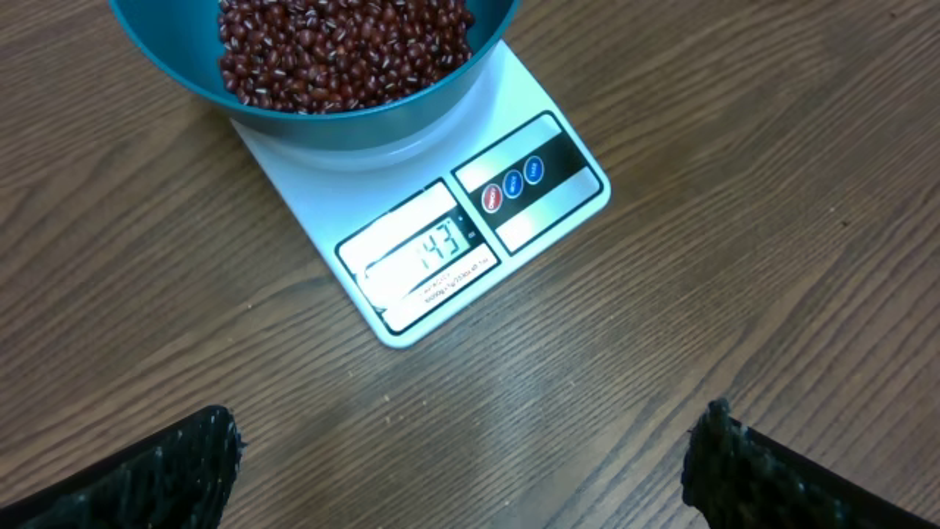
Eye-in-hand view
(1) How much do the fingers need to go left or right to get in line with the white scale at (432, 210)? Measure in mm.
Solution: left 20
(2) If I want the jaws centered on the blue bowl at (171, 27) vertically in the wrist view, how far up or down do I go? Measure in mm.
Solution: up 75
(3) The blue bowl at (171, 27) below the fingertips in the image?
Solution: no
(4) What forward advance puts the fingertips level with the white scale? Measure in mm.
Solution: 166
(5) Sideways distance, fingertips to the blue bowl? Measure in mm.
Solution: left 130
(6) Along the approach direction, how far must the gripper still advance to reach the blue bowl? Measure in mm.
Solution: 158
